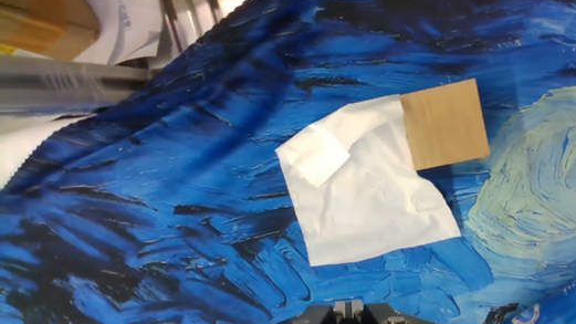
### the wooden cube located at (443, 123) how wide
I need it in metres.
0.058 metres

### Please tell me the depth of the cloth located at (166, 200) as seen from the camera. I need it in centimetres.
46.3 centimetres

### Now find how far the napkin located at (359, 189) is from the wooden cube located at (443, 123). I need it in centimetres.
10.0 centimetres

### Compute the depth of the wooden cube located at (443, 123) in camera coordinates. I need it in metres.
0.381 metres

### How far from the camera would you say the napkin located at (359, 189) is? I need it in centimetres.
43.6 centimetres

